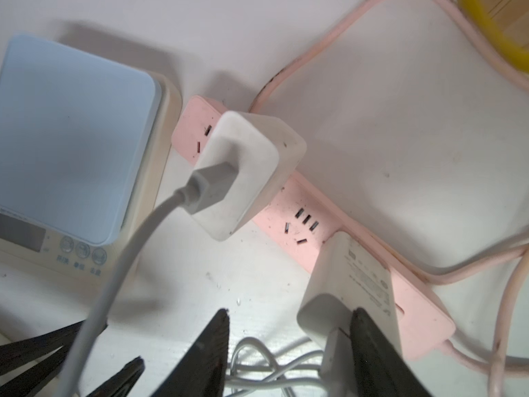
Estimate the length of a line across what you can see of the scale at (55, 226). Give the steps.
True span ~ 16.5 cm
Edge pixels: (38, 275), (100, 58)
Span in the image = sqrt((100 - 38)**2 + (275 - 58)**2) = 226 px
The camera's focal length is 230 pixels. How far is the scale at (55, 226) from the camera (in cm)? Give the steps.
Depth = focal length * true span / span in the image = 230 * 16.5 / 226 = 16.8 cm
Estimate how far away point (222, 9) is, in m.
0.18
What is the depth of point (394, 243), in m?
0.18
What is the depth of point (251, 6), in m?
0.18
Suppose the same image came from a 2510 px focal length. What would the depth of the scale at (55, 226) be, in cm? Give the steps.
Depth = focal length * true span / span in the image = 2510 * 16.5 / 226 = 183.3 cm
